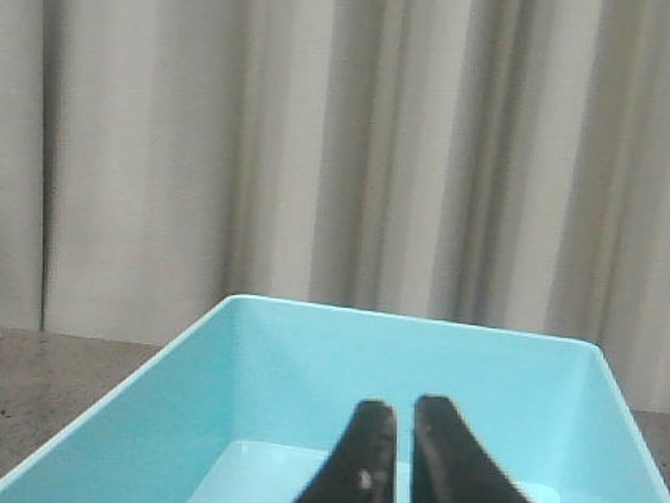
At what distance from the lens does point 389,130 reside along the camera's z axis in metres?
0.671

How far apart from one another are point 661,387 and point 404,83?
34.1cm

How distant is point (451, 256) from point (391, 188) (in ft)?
0.257

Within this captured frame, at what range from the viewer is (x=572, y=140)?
62.0 centimetres

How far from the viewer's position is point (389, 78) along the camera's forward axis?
0.666 m

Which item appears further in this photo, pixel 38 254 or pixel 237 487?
pixel 38 254

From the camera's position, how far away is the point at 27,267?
2.236ft

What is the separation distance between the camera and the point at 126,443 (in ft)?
1.170

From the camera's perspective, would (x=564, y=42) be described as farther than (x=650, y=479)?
Yes

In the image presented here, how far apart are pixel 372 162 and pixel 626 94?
0.221 meters

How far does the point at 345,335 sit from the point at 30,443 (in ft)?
0.673

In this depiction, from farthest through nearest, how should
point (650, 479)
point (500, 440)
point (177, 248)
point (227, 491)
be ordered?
point (177, 248) > point (500, 440) > point (227, 491) > point (650, 479)

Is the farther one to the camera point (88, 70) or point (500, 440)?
point (88, 70)

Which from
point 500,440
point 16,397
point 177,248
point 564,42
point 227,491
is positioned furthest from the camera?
point 177,248

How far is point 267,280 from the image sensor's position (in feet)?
2.240

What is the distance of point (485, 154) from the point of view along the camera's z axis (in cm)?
65.9

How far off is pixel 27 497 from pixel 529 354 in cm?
30.4

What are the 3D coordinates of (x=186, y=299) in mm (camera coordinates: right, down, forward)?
(-125, 40, 675)

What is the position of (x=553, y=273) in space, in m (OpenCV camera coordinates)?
(0.181, 0.018, 0.638)

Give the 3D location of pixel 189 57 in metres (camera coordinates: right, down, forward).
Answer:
(-0.114, -0.153, 0.637)

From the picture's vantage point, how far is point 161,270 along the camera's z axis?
67.2 centimetres

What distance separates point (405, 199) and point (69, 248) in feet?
0.939

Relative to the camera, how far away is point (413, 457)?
0.341 feet
